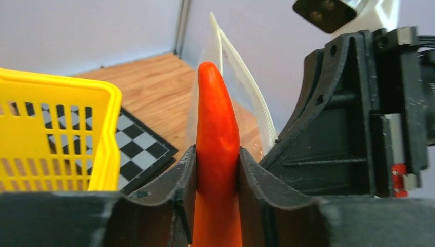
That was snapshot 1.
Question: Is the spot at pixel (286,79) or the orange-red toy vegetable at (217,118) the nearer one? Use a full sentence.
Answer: Of the orange-red toy vegetable at (217,118) and the spot at pixel (286,79), the one nearer the lens is the orange-red toy vegetable at (217,118).

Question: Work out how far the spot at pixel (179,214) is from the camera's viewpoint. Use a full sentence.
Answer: The spot at pixel (179,214) lies at roughly 8.2 centimeters from the camera.

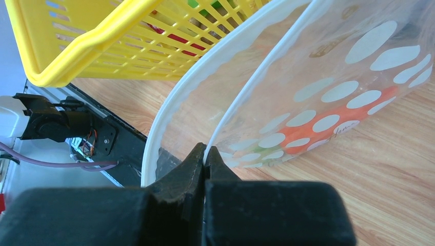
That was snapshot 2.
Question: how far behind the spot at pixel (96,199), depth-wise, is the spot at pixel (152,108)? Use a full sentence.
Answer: How much farther the spot at pixel (152,108) is than the spot at pixel (96,199) from the camera: 42.2 centimeters.

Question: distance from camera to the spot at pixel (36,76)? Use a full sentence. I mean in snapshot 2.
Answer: Along the camera's viewing axis, the spot at pixel (36,76) is 20.4 centimeters out.

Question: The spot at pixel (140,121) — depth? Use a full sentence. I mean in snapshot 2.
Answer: Relative to the camera, the spot at pixel (140,121) sits at a depth of 46.9 centimeters.

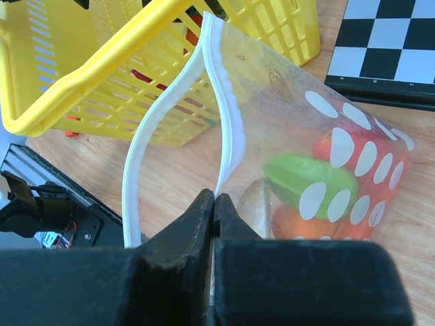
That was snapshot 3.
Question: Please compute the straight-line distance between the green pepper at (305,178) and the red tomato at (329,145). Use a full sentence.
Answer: Between the green pepper at (305,178) and the red tomato at (329,145), the distance is 3.3 centimeters.

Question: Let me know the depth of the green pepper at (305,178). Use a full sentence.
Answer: The green pepper at (305,178) appears at a camera distance of 18.2 centimeters.

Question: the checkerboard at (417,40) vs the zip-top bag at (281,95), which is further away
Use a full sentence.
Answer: Between the checkerboard at (417,40) and the zip-top bag at (281,95), the object deeper in the scene is the checkerboard.

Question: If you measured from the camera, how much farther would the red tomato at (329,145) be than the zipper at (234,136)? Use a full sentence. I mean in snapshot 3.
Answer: The red tomato at (329,145) is more remote from the camera than the zipper at (234,136) by 5.5 centimeters.

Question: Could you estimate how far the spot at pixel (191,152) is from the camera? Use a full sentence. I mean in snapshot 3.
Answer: The camera sees the spot at pixel (191,152) at a depth of 46.1 centimeters.

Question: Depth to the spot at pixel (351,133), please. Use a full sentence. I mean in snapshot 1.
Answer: From where the picture was taken, the spot at pixel (351,133) is about 13.8 centimeters away.

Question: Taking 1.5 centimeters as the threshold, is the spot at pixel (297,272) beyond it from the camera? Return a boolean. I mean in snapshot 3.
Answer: true

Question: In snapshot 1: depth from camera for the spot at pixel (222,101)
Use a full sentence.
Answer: The camera is separated from the spot at pixel (222,101) by 11.5 centimeters.

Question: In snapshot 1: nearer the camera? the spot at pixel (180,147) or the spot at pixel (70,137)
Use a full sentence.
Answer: Between the spot at pixel (180,147) and the spot at pixel (70,137), the one closer to the camera is the spot at pixel (70,137).

